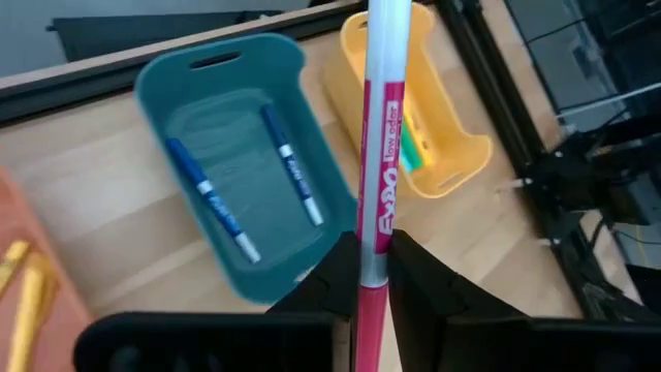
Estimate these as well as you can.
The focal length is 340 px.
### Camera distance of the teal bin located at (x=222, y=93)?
32.5 centimeters

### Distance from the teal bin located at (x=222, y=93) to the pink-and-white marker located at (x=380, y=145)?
28.1 centimeters

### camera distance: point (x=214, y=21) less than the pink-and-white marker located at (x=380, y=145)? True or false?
False

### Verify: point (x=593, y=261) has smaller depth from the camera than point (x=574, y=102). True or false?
True

